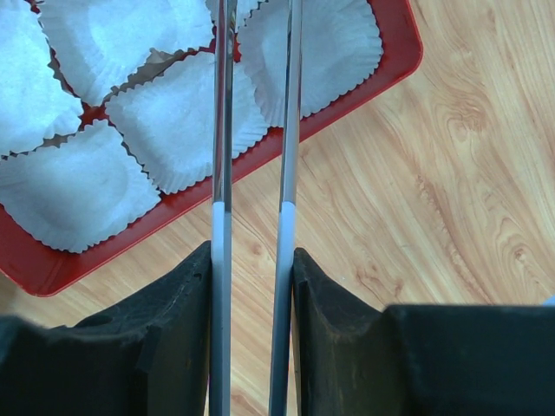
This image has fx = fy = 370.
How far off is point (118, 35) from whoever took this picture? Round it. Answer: About 8 in from the camera.
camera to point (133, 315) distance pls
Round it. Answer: Its depth is about 3 in.
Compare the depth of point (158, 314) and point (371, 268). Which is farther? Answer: Point (371, 268) lies farther out.
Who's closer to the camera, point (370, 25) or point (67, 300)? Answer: Point (370, 25) is closer.
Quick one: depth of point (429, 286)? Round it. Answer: Roughly 14 in from the viewpoint.
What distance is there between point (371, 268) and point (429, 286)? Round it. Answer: I'd say 3 in.
